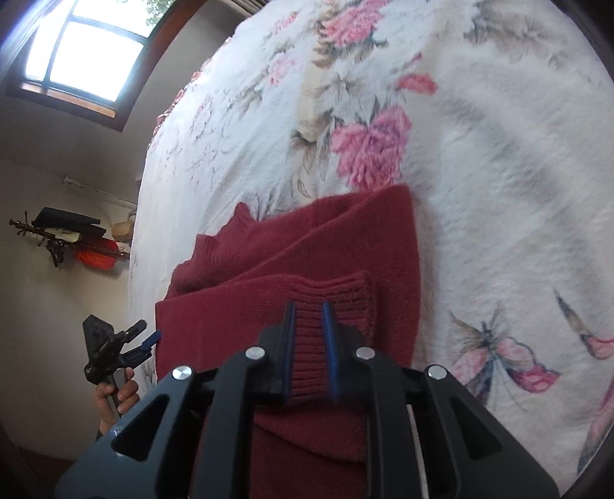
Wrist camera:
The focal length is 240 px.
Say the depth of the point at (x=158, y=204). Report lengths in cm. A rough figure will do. About 63 centimeters from the camera.
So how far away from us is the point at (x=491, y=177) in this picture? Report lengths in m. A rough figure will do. The point at (x=491, y=177) sits about 0.10 meters away.
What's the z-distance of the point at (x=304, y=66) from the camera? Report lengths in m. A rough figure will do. 0.25 meters, roughly.
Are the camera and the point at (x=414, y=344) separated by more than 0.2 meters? no
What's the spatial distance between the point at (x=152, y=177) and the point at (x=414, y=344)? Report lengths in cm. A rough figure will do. It's about 102 centimeters.
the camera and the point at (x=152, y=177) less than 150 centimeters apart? yes
